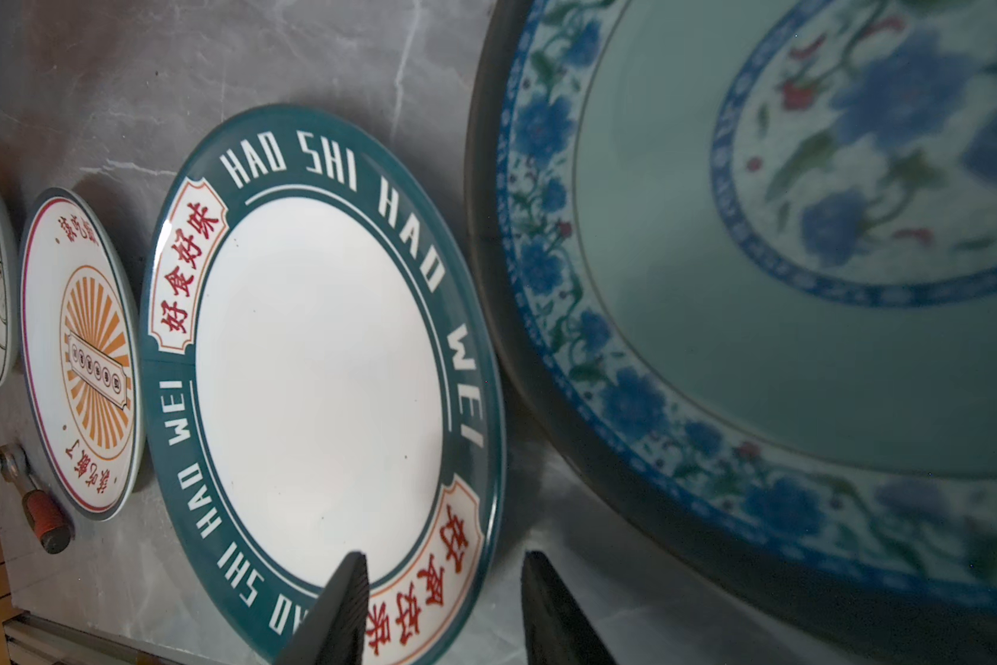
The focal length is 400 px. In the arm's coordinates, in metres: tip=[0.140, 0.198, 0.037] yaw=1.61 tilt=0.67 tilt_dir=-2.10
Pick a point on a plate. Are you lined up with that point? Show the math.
Plate: at (79, 322)
Spot straight below the gripper: (461, 549)
Error right in the picture ≈ -0.289 m
Error up in the picture ≈ 0.043 m
Picture right, in the arm's axes = (cos(yaw), sin(yaw)) = (cos(1.61), sin(1.61)) = (-0.039, 0.999)
Picture up, in the arm's axes = (-sin(yaw), cos(yaw)) = (-0.999, -0.039)
Move = error right * picture right + error up * picture up = -0.289 * (-0.039, 0.999) + 0.043 * (-0.999, -0.039) = (-0.032, -0.290) m
New position = tip + move = (0.140, 0.198) + (-0.032, -0.290) = (0.108, -0.092) m
Length of the move = sqrt((-0.032)^2 + (-0.290)^2) = 0.292 m
Lined up (within 0.02 m)? 0.292 >= 0.02, so no
